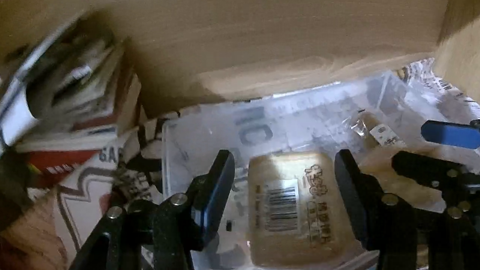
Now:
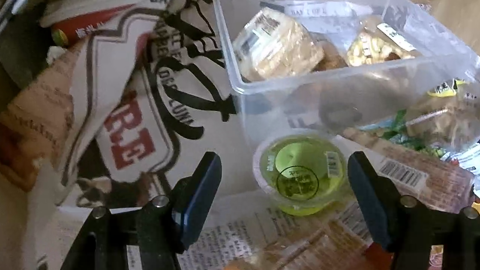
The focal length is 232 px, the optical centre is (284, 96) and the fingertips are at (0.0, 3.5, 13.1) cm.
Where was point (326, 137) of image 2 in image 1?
out of view
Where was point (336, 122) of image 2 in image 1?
out of view
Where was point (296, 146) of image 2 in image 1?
out of view
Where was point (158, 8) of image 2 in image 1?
[108, 168]
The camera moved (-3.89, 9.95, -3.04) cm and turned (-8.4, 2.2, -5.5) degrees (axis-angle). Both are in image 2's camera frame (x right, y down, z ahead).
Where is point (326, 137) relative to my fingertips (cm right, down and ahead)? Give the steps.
Match in image 1: out of view, so can't triangulate
Depth ≈ 14.1 cm
Right of the camera = (x - centre x) · depth / focal length = (326 - 284) · 14.1 / 232 = 2.6 cm
Down from the camera = (y - centre y) · depth / focal length = (137 - 96) · 14.1 / 232 = 2.5 cm
Offset = (right, down, depth) - fingertips = (2.6, 2.5, 14.1) - (0.0, 3.5, 13.1) = (2.6, -1.0, 1.0) cm
Is that point where the fingertips would close? maybe
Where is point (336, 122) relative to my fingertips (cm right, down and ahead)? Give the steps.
Match in image 1: out of view, so can't triangulate
Depth ≈ 18.5 cm
Right of the camera = (x - centre x) · depth / focal length = (336 - 284) · 18.5 / 232 = 4.1 cm
Down from the camera = (y - centre y) · depth / focal length = (122 - 96) · 18.5 / 232 = 2.1 cm
Offset = (right, down, depth) - fingertips = (4.1, 2.1, 18.5) - (0.0, 3.5, 13.1) = (4.1, -1.4, 5.4) cm
Is that point where the fingertips would close? no
